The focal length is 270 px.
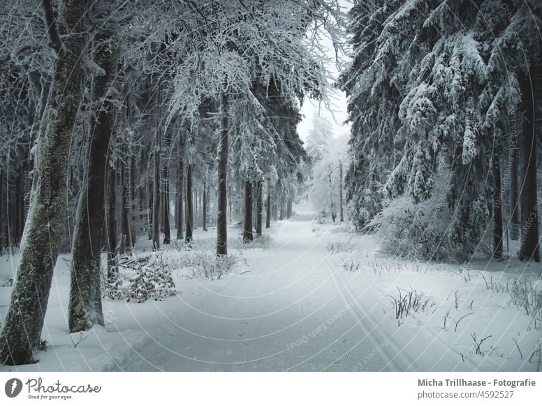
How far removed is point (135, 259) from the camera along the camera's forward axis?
629cm

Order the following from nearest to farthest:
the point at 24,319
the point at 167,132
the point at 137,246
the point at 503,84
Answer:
the point at 24,319
the point at 503,84
the point at 167,132
the point at 137,246

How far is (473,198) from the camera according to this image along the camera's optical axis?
27.5 feet

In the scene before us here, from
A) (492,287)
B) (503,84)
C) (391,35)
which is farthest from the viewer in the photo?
(391,35)

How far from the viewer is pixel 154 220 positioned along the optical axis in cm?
1328

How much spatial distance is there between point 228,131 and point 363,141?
8103 millimetres

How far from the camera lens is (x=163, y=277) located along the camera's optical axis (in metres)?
6.03

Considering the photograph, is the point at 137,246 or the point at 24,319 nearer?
the point at 24,319

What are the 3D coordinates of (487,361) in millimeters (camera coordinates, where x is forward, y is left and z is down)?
(2849, -2283, 1674)

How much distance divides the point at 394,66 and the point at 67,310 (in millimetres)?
10823

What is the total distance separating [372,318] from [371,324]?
238 millimetres

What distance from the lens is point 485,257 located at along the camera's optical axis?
888 centimetres

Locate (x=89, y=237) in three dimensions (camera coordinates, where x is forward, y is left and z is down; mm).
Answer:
(4213, 2841, 541)

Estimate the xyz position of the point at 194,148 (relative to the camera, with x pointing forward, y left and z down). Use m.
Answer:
(16.34, 4.65, -3.28)

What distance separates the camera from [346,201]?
61.4 feet

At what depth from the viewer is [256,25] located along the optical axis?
4327mm

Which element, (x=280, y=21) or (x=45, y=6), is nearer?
(x=45, y=6)

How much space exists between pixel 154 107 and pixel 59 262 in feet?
25.8

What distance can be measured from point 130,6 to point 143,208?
19.8m

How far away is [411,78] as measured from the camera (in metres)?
8.01

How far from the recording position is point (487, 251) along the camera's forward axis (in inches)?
348

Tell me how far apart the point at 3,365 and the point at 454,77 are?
9805 millimetres

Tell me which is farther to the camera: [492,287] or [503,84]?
[503,84]
